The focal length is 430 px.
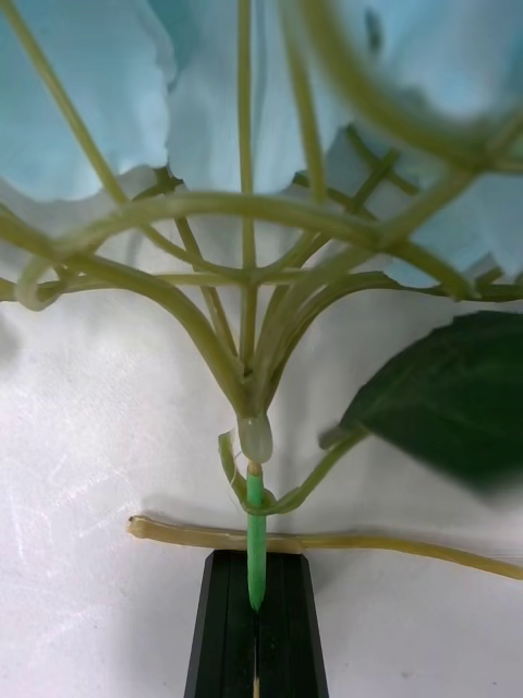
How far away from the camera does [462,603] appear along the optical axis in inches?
4.10

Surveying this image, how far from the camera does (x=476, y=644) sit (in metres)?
0.11

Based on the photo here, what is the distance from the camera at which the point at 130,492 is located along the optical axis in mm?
98

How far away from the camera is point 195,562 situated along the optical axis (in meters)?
0.10

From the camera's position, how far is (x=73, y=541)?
0.333 ft

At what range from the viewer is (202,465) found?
0.10 m

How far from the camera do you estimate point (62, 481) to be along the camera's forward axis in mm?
97

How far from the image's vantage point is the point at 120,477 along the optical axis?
0.10 metres

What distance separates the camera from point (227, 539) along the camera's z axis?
0.327 feet
